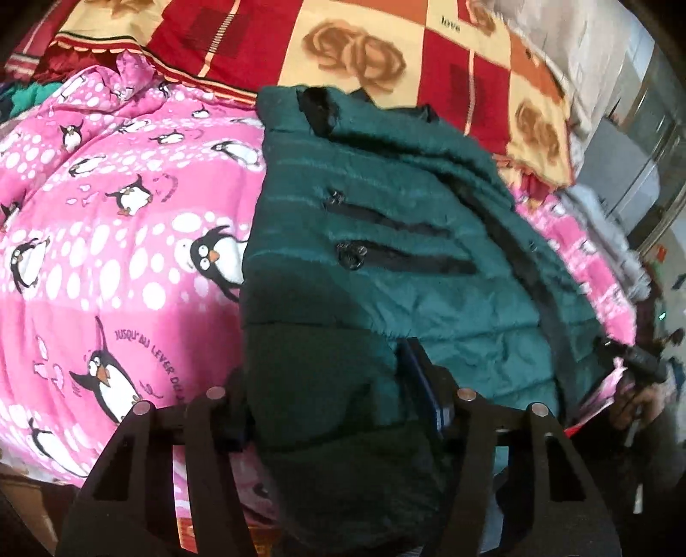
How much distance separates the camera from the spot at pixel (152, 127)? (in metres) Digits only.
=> 0.254
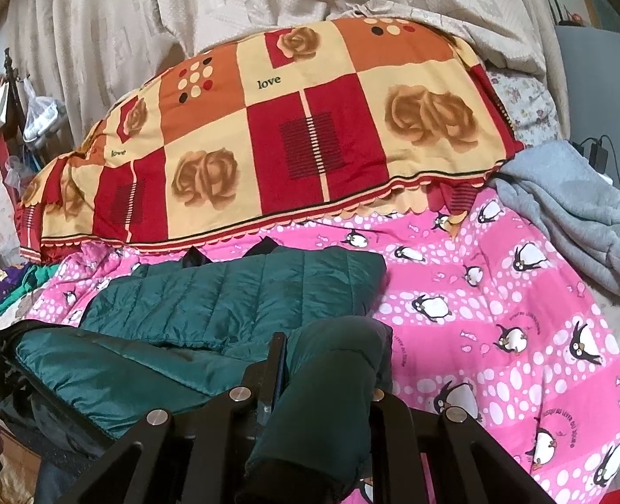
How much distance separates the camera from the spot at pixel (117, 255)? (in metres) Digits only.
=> 0.658
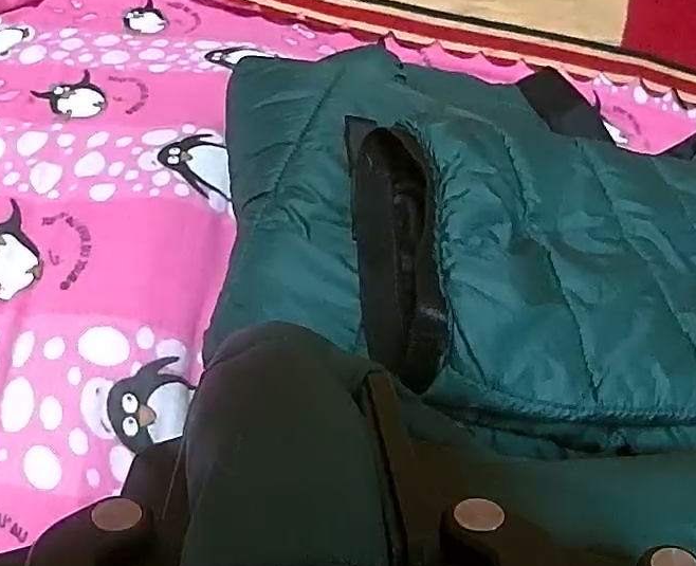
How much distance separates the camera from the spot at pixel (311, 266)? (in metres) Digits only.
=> 0.227
